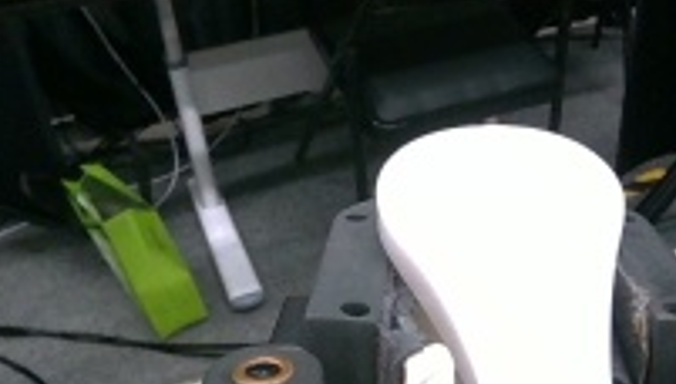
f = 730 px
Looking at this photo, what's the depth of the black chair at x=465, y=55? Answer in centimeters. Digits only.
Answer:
140.1
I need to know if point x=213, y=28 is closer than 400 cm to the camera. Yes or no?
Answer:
Yes.
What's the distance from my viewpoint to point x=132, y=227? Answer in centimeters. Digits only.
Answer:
130.3
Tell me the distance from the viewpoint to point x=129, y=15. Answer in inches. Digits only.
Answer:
70.2
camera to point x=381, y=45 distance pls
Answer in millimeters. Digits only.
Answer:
1419
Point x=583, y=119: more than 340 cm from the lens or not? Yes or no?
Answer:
No.
